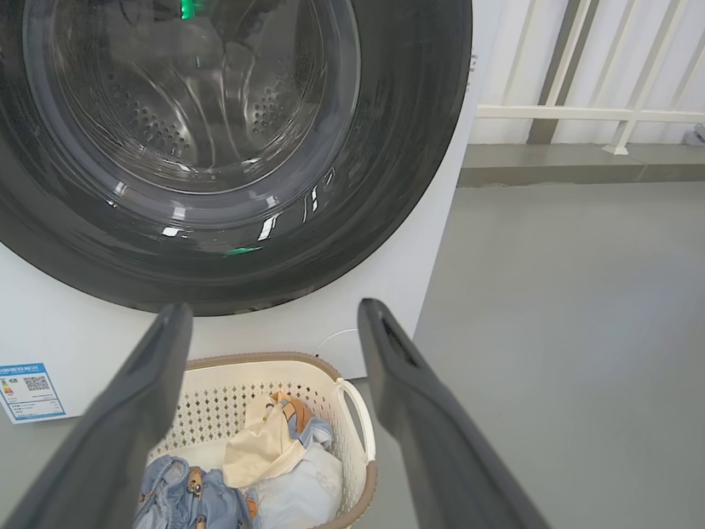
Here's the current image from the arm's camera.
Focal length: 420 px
Prompt: Quick one: how much further out is pixel (581, 117) than pixel (470, 232)?
Response: 41.6 centimetres

Prompt: Tell me if pixel (534, 145) is beyond 220 centimetres from the camera.
Response: no

Prompt: Could you estimate how far pixel (398, 419) is from the camera?
Response: 8.3 centimetres

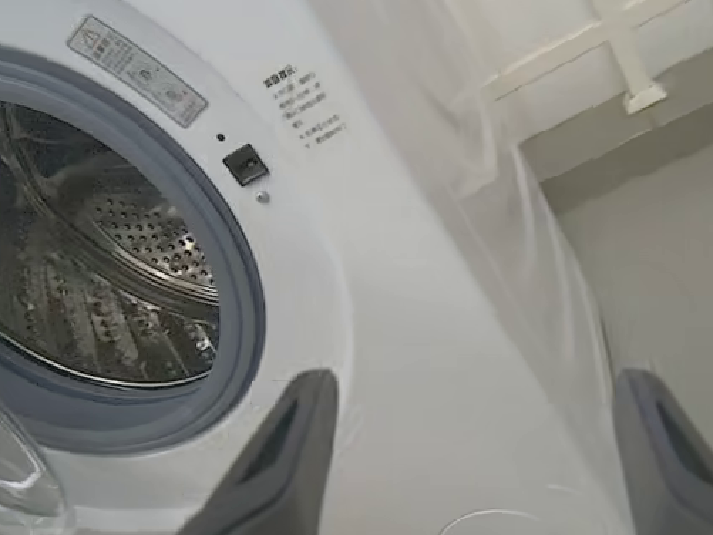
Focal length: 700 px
Prompt: Quick one: how much further out is pixel (446, 463) than pixel (217, 59)?
Response: 12.5 centimetres

Prompt: Tell me if pixel (541, 73) is beyond 200 centimetres from the camera.
Response: no

Prompt: Could you estimate how far pixel (638, 110) is from the camera?
Response: 115.0 centimetres

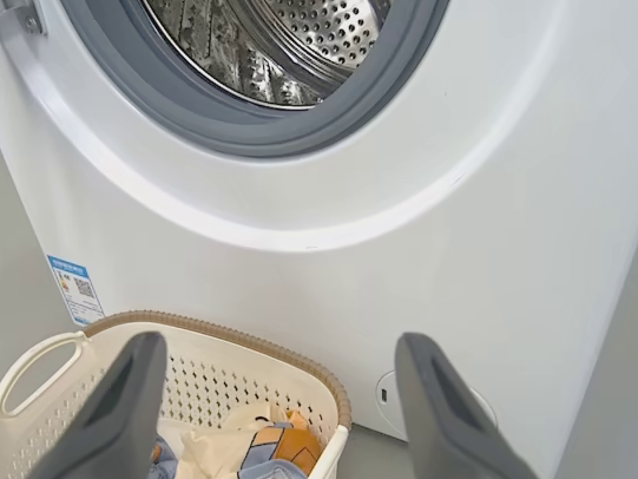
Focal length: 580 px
Prompt: Tell me if pixel (86, 90) is beyond 100 centimetres from the camera.
Response: no

Prompt: Could you estimate how far pixel (311, 301) is from the camera?
Response: 49.5 centimetres

